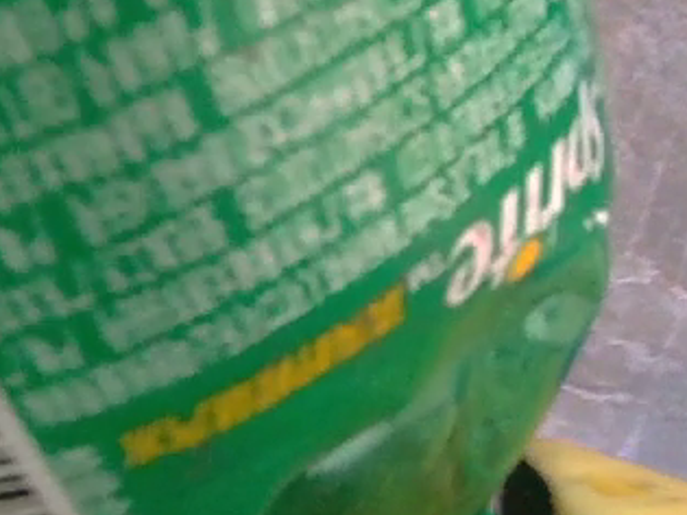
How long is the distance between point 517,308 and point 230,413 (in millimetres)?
22

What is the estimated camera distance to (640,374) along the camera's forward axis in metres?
0.130

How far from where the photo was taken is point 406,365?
0.054m

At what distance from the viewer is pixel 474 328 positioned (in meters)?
0.057

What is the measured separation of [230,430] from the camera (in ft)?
0.159

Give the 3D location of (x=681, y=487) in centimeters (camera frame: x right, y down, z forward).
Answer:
(3.1, 2.1, 8.4)

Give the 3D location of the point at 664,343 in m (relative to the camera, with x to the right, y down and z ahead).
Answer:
(0.046, 0.012, 0.131)

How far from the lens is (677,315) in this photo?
131 millimetres

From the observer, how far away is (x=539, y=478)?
0.083 metres

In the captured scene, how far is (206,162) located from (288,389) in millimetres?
15

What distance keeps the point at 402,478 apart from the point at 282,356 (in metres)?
0.016

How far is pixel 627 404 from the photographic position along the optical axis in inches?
5.14

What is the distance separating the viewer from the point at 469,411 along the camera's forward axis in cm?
6.1

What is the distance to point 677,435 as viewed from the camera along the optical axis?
137mm

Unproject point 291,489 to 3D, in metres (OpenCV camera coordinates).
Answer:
(-0.003, 0.014, 0.053)
